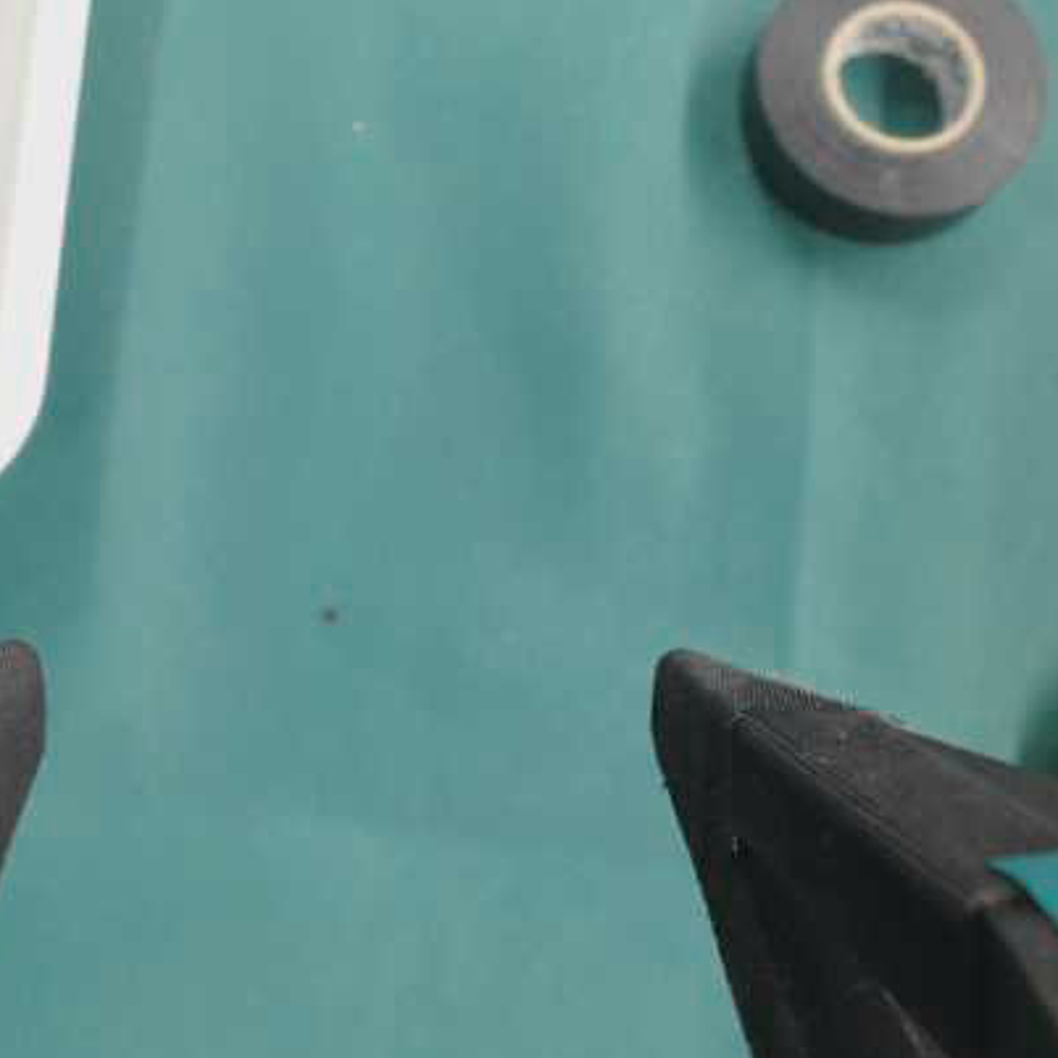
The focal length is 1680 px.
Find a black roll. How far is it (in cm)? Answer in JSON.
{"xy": [869, 185], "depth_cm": 37.6}
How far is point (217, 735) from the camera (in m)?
0.370
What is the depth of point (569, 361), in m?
0.385
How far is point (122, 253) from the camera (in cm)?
38.5
